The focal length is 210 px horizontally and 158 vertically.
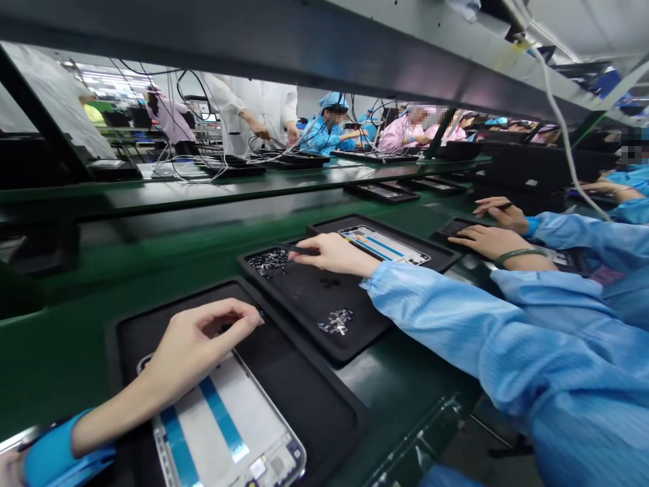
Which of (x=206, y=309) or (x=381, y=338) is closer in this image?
(x=206, y=309)

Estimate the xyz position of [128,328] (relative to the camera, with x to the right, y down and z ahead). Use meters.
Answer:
(-0.217, 0.125, 0.219)

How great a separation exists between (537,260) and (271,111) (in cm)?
160.5

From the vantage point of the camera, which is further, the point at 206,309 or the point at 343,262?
the point at 343,262

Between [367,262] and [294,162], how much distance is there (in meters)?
0.97

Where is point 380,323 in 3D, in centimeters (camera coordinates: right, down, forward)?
(6.6, 12.7, 26.2)

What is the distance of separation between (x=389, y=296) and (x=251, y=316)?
0.497ft

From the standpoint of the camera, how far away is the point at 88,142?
958 millimetres

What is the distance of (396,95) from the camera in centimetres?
108.3

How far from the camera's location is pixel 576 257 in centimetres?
46.8

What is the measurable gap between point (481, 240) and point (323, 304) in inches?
14.51

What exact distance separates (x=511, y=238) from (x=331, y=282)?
357mm

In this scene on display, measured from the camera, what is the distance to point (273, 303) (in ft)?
0.87

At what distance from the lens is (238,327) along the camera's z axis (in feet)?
0.56

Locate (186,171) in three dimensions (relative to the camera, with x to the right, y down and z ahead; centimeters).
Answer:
(-64.9, -45.1, 93.9)

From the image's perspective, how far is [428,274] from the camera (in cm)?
25.2

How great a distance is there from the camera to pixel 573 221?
0.48m

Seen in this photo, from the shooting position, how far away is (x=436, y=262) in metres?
0.37

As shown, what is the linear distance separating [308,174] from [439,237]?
837 mm

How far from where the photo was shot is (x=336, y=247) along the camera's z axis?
0.987ft
